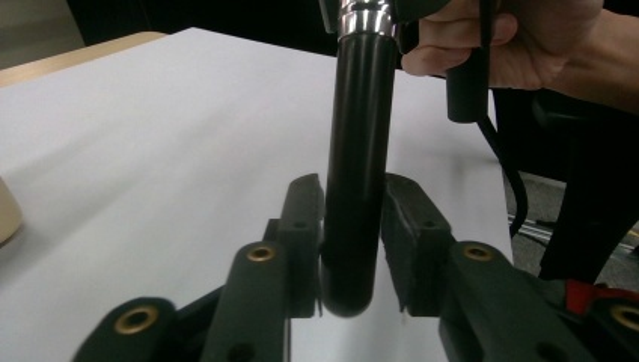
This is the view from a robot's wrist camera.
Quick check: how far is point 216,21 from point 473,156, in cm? 109.4
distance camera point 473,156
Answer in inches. 12.6
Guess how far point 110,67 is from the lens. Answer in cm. 40.3
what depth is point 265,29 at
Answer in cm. 104.3
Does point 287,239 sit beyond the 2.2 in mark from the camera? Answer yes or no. Yes.
